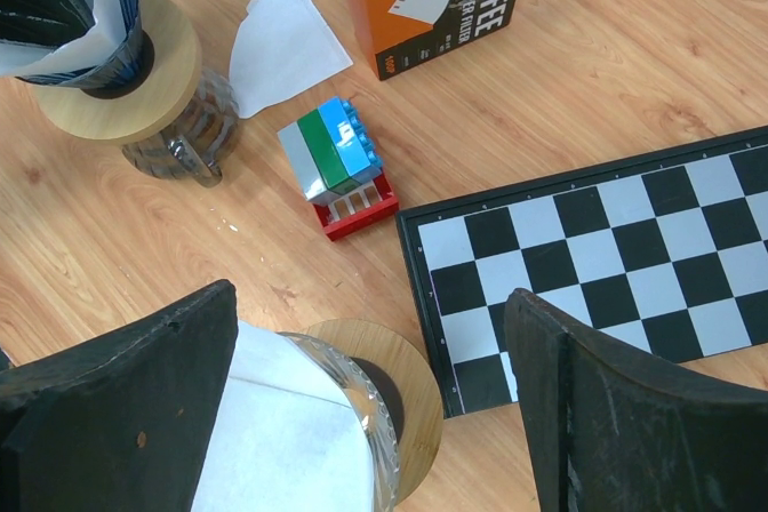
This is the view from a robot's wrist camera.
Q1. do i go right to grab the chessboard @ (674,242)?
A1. Yes.

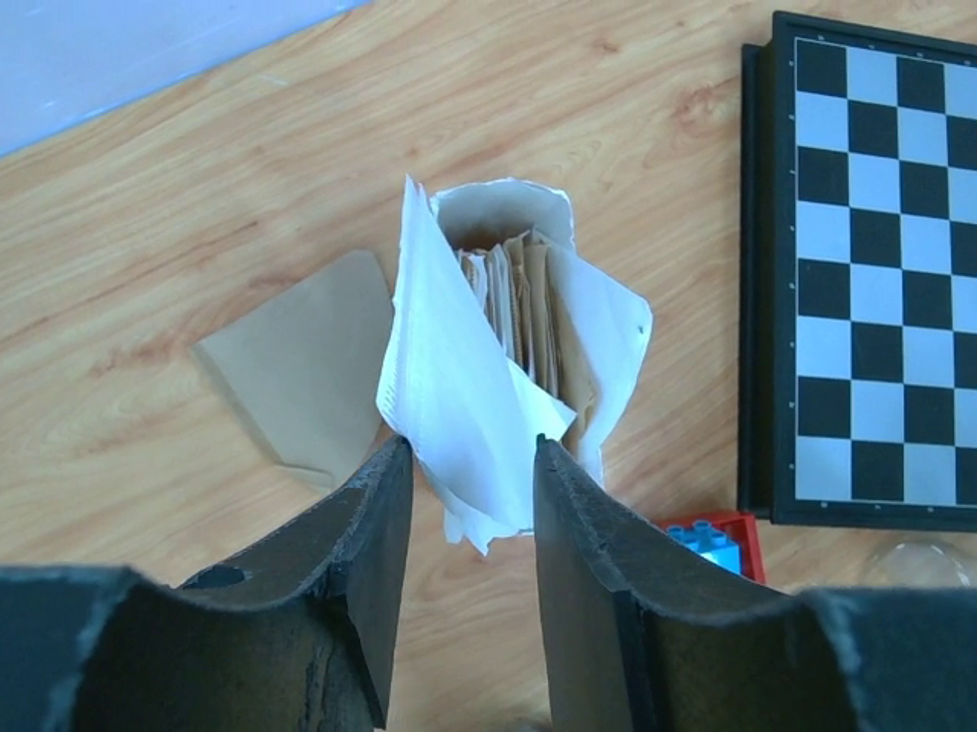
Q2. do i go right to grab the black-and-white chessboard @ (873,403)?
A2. Yes.

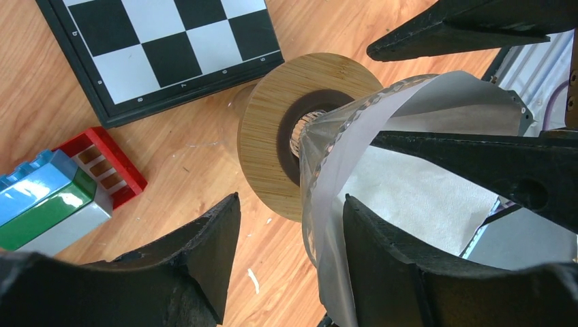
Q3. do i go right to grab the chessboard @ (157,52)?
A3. No.

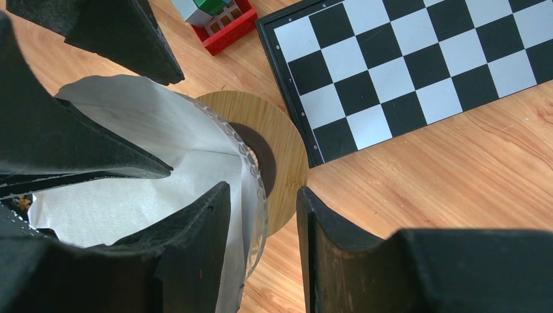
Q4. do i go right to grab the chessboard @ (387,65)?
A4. Yes.

